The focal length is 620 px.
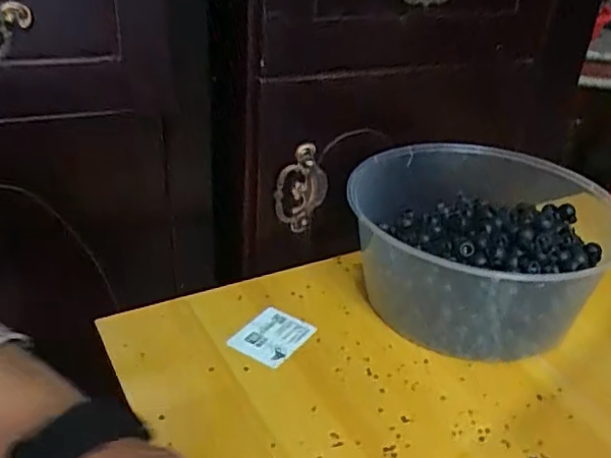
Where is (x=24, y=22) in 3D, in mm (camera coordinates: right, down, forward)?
(-200, -147, 449)

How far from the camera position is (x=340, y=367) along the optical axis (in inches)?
18.70

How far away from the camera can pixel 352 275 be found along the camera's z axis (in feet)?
1.934

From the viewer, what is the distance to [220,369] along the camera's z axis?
46.4 cm

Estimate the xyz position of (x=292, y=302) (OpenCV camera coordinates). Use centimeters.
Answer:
(-1.1, 6.5, 54.7)

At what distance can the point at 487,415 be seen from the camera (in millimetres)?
437

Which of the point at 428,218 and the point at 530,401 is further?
the point at 428,218

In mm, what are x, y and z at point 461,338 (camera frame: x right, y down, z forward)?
(122, 86, 477)

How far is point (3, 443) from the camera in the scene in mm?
267

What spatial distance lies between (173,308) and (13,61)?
221 mm

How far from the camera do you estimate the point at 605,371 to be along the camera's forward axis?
0.483 meters

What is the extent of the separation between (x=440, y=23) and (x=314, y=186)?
0.623 ft

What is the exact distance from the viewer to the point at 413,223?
1.916 feet

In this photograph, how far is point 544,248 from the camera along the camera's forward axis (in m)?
0.488

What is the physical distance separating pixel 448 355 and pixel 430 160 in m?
0.203

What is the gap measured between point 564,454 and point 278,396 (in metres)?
0.201

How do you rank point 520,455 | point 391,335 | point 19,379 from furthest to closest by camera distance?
point 391,335 > point 520,455 > point 19,379

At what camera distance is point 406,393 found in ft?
1.492

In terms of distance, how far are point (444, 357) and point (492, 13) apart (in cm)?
33.1

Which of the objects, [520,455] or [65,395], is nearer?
[65,395]

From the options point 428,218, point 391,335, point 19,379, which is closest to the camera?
point 19,379

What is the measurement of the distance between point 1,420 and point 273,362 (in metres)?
0.238

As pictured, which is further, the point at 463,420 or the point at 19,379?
the point at 463,420
